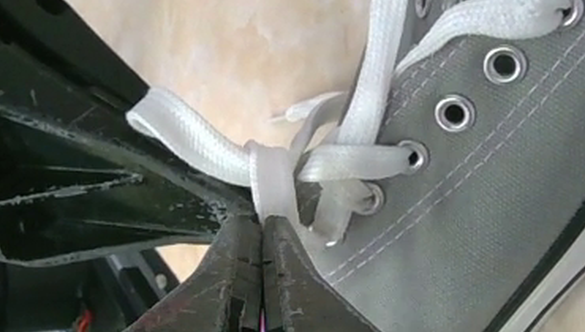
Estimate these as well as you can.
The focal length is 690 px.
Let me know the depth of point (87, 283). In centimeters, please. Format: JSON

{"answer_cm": 49.6}

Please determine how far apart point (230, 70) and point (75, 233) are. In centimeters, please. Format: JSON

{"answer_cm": 17.2}

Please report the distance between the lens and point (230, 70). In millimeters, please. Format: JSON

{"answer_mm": 350}

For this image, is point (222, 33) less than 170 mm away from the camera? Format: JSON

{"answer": false}

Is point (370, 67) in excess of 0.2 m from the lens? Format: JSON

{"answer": false}

